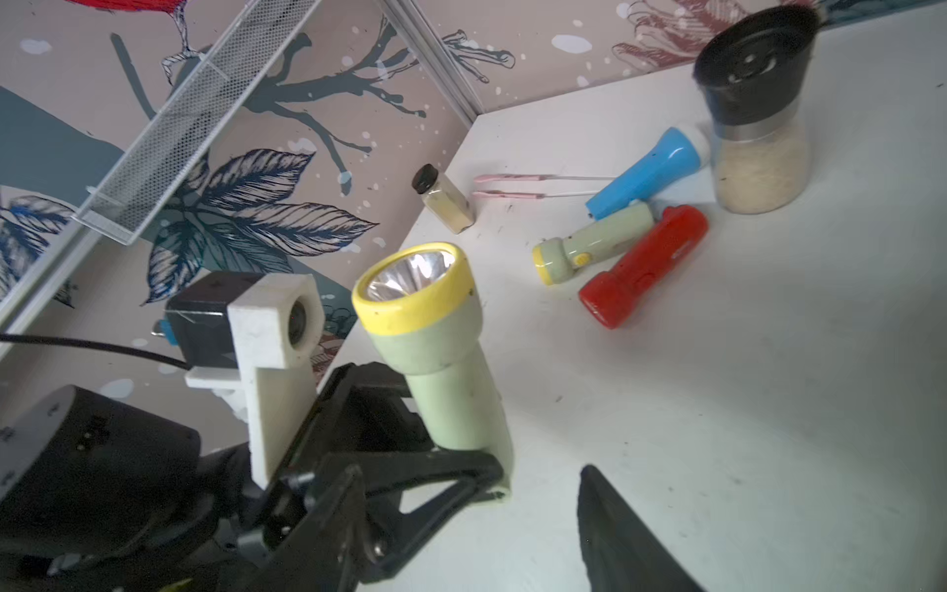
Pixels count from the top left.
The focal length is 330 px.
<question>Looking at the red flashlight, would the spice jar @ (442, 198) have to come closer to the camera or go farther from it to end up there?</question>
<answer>closer</answer>
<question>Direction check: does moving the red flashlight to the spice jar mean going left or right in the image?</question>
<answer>left</answer>
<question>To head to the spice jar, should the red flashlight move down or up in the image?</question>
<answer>up</answer>
